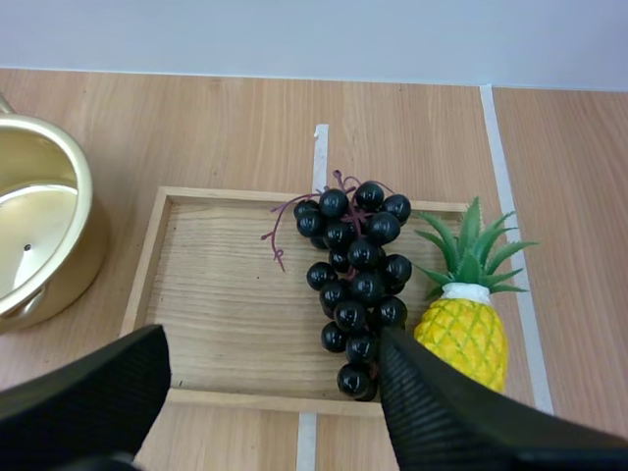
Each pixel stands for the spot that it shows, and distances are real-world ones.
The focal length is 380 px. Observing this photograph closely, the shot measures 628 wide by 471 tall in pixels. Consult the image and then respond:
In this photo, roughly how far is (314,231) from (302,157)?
10.9 cm

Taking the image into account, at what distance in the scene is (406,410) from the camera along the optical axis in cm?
9.0

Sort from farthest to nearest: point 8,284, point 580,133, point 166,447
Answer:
point 580,133, point 8,284, point 166,447

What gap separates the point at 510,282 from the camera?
300 mm

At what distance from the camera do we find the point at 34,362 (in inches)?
10.89

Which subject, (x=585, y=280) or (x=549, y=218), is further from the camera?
(x=549, y=218)

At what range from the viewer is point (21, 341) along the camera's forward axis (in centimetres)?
28.2

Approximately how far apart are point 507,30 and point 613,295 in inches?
9.44

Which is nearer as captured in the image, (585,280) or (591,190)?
(585,280)

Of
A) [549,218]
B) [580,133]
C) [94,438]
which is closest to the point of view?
[94,438]

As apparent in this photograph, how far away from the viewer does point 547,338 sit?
0.28 meters

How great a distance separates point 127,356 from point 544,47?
411 mm

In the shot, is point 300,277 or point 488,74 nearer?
point 300,277

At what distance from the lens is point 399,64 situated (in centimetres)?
36.9

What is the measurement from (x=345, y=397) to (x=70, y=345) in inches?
8.16

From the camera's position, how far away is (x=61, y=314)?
29.1 centimetres

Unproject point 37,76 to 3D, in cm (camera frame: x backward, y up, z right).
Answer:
(-39.1, 17.0, -28.9)

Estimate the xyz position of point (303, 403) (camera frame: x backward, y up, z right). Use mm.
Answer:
(-245, -107, -8)

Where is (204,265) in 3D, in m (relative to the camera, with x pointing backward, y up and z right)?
(-0.298, -0.020, -0.088)

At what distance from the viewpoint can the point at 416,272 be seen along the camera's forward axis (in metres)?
0.29

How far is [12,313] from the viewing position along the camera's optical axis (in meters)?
0.23

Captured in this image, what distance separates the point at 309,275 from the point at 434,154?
176 mm

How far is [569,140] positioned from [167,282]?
1.259ft
